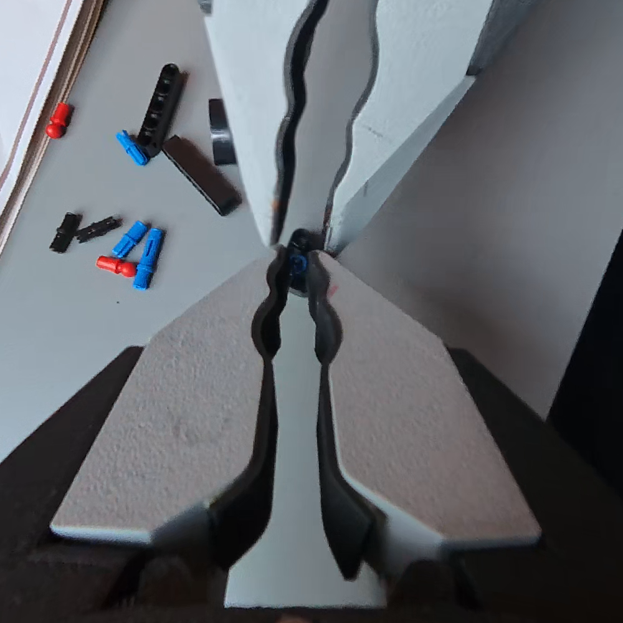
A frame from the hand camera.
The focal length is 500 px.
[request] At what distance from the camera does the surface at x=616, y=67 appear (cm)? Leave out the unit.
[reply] 21.5
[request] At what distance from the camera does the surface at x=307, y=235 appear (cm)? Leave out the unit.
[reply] 18.9
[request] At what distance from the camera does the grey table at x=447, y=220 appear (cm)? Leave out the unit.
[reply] 20.0
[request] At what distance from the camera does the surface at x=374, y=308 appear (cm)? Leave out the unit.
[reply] 10.6
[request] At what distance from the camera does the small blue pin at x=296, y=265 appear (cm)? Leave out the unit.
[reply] 13.2
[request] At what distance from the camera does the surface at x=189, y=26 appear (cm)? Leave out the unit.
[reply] 21.5
